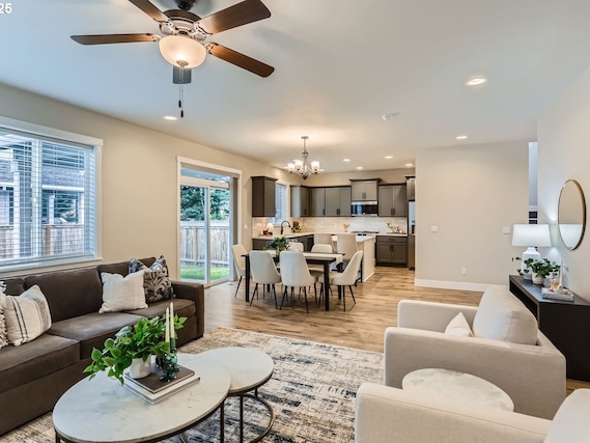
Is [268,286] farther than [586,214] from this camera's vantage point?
Yes

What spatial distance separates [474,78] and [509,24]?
34.8 inches

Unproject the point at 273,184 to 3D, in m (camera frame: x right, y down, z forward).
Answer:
(-0.52, -0.89, 7.66)

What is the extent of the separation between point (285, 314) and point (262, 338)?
95 cm

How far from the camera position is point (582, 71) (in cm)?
288

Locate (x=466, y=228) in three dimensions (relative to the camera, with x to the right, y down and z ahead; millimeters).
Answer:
(3219, 138, 5992)

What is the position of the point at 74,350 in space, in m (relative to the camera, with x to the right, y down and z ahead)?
(-1.67, 0.97, 2.43)

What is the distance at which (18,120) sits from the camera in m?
3.22

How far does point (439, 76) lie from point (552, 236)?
2324 millimetres

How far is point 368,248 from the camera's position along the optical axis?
7.15 metres

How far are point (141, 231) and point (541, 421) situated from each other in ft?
15.3

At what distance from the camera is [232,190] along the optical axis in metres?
6.84

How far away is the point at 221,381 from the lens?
1.82 m

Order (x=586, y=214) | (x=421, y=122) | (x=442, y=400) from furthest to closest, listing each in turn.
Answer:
(x=421, y=122)
(x=586, y=214)
(x=442, y=400)

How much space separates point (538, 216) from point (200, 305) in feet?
14.2

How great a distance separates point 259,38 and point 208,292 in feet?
15.2

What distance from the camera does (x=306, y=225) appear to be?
1014 centimetres

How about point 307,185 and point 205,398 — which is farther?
point 307,185

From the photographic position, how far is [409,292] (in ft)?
19.3

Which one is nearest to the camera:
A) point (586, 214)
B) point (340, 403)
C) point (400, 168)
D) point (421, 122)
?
point (340, 403)

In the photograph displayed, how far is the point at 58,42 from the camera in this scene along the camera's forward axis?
237 centimetres

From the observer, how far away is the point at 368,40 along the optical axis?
2351 mm

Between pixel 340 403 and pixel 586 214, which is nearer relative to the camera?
pixel 340 403
